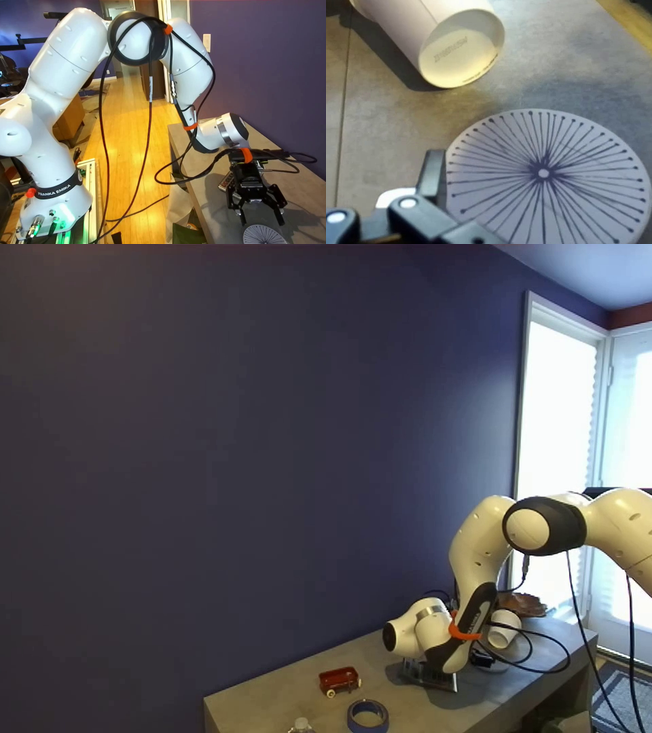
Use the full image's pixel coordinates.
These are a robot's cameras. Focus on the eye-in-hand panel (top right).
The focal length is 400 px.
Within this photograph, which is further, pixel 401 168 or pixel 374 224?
pixel 401 168

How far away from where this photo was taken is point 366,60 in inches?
11.45

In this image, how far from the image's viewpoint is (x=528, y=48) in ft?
1.005

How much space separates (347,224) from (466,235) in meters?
0.032

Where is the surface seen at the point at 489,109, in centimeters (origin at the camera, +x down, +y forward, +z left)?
(-0.8, 24.9, 0.0)

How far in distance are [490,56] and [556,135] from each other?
0.249ft

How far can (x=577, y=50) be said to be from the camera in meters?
0.304

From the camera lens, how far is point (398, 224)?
0.109 meters

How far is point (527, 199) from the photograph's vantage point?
18.8 centimetres

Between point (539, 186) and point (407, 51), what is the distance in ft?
0.383

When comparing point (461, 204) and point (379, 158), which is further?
point (379, 158)

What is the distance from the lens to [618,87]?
26.8 cm

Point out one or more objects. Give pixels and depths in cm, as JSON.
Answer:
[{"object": "round white coaster", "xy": [544, 181], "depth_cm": 19.6}]

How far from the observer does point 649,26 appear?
6.179 feet

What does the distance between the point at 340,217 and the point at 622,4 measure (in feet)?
7.142

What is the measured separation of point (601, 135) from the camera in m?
0.222

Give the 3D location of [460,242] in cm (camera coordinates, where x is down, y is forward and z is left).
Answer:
(2.7, 9.1, 0.6)
